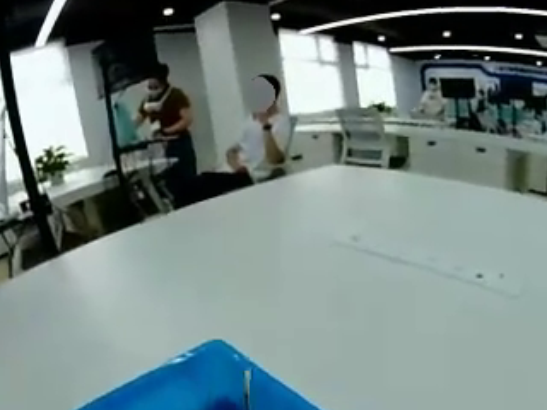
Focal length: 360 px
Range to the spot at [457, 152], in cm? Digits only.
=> 237.5
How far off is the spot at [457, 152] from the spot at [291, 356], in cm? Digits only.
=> 252.2
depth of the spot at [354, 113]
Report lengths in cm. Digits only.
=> 296.3
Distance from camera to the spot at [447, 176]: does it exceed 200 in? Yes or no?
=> no
